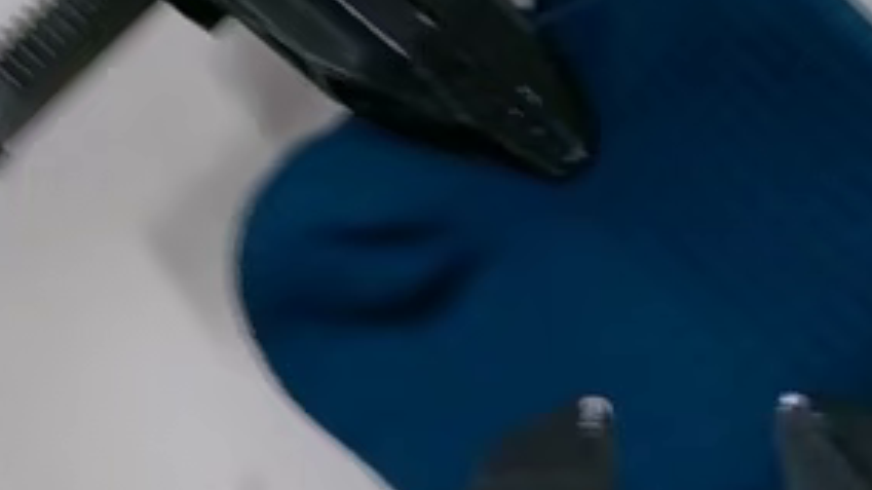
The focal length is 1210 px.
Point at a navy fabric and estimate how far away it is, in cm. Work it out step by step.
Pixel: (802, 214)
Endpoints: (398, 488), (869, 22)
Apparent span = √((869 − 398)² + (488 − 22)²) = 663 px
Physical span ≈ 8.7 cm
Depth = focal length × physical span ÷ apparent span = 1210 × 8.7 ÷ 663 = 15.9 cm
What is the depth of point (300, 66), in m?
0.184
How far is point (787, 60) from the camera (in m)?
0.160
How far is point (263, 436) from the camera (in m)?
0.185
